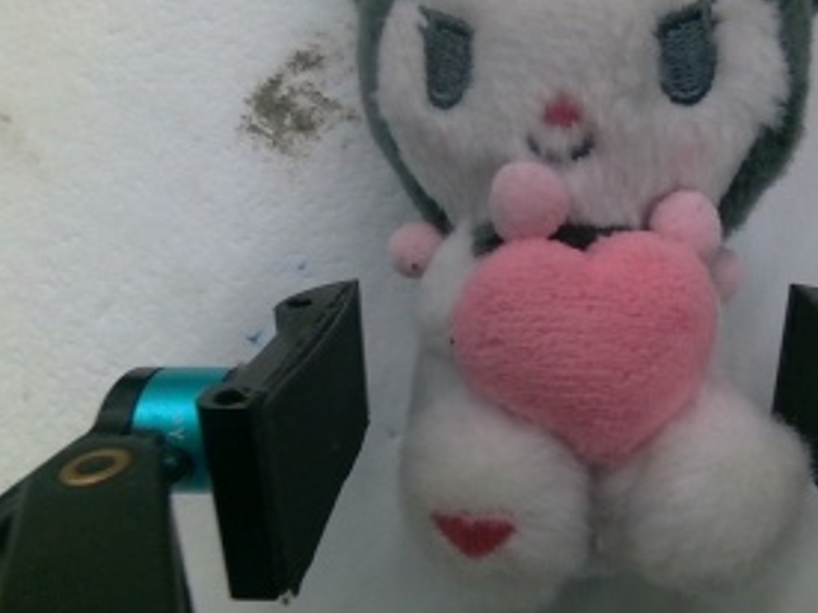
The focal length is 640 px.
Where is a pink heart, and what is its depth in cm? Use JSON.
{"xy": [588, 339], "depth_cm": 6.7}
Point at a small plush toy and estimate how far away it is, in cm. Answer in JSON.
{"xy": [579, 294], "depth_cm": 6.9}
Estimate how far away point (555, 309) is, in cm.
6.8
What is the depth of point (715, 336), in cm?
7.2
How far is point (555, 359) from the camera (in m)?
0.067
